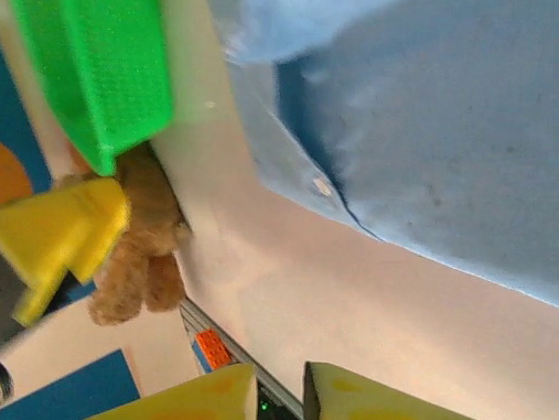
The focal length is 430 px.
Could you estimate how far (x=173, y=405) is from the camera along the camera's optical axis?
70mm

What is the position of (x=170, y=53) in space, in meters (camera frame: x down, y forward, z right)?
(-0.162, 0.454, -0.113)

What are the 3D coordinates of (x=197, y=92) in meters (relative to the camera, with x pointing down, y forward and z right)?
(-0.117, 0.436, -0.081)

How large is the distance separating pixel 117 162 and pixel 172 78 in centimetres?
15.9

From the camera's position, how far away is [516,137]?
0.528 feet

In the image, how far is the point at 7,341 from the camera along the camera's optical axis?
0.186m

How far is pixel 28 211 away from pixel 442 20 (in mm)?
184

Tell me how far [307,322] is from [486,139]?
11.41 inches

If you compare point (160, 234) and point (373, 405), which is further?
point (160, 234)

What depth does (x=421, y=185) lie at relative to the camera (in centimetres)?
19.5

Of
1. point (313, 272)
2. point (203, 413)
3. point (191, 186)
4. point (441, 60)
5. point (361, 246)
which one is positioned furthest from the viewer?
point (191, 186)

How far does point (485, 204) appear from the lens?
0.578ft

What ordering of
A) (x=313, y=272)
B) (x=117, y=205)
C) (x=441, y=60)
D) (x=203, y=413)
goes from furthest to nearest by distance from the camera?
1. (x=313, y=272)
2. (x=117, y=205)
3. (x=441, y=60)
4. (x=203, y=413)

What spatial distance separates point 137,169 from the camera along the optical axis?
22.81 inches

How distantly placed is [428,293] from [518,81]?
15.1 centimetres

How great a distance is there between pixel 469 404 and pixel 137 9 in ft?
1.405

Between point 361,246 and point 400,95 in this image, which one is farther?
point 361,246

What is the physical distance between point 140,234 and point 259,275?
7.40 inches

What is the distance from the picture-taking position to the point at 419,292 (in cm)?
27.6

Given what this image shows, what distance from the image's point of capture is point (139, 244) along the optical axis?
0.564m

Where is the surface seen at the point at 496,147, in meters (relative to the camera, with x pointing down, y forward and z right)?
(-0.024, 0.167, 0.083)

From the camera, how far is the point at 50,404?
695mm
